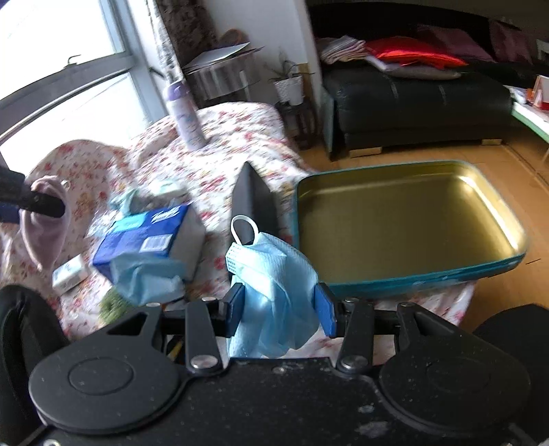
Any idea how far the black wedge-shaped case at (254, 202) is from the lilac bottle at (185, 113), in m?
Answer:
approx. 0.399 metres
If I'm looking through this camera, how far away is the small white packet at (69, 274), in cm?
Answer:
approx. 32.0 centimetres
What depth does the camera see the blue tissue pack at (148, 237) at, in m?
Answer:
approx. 0.277 metres
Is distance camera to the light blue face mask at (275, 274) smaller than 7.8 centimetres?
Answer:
no
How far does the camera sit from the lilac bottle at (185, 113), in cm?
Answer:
approx. 53.2 centimetres
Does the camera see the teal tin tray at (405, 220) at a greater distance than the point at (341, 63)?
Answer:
no
